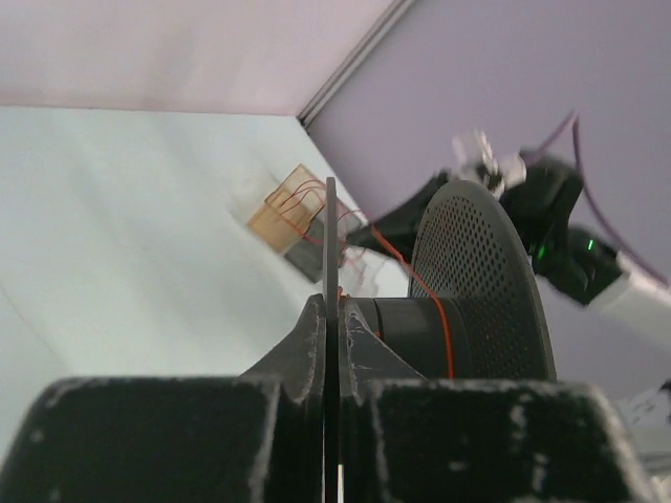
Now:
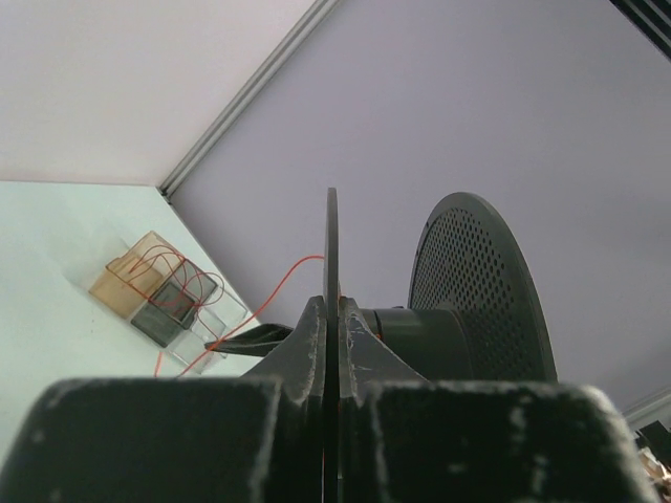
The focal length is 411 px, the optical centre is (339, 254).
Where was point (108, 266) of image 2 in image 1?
[267, 200]
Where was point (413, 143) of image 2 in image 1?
[603, 60]
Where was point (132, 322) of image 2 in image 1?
[286, 256]
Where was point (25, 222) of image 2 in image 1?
[190, 154]
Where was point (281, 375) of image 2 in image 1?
on the gripper
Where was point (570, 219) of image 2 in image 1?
out of view
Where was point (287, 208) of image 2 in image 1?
[433, 140]
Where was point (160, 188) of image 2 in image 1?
[299, 117]
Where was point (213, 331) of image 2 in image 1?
[356, 269]
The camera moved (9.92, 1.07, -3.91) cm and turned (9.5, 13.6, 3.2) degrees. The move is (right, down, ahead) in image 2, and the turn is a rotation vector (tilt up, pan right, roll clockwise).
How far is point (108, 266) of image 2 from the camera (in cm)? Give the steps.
Match in image 1: (267, 200)
Lens distortion: small
With the camera's turn undone = (267, 200) rotated by (-9.5, -13.6, -3.2) degrees = (160, 275)
Disparity in x = 160 - 108 = 52 px
Pixels from centre = 160 - 339 = -179 px
Depth = (focal length * move right - pixels from centre * move ahead) / disparity = (411 * 9.92 - (-179) * (-3.91)) / 52 = (4077.12 - 699.89) / 52 = 3377.23 / 52 = 64.9 cm
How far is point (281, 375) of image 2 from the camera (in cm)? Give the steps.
Match in image 1: it moves with the camera, so can't triangulate
Estimated depth: about 7.8 cm
